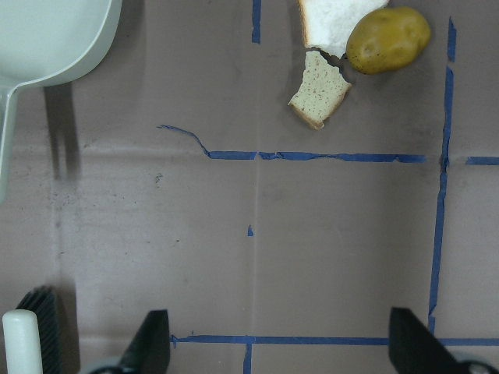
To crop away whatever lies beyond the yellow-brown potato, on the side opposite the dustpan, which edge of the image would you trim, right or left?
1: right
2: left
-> 1
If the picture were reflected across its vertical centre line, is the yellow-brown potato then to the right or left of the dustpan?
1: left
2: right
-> 1
